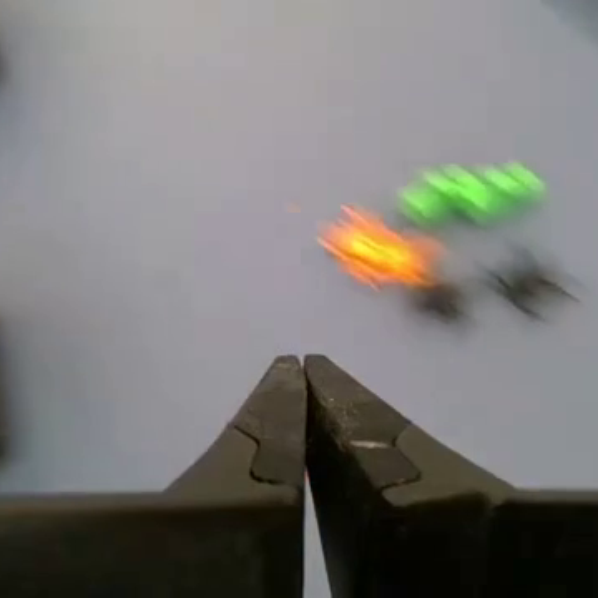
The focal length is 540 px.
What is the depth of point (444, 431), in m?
0.20
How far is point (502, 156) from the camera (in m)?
0.25
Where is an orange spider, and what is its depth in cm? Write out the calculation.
Position in the image: (386, 258)
Edge pixels: (324, 231), (435, 275)
Size in pixels = √((435 − 324)² + (275 − 231)²) = 119 px
Real size ≈ 5.5 cm
Distance = focal length × real size / size in pixels = 540 × 5.5 / 119 = 25.0 cm
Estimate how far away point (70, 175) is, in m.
0.31
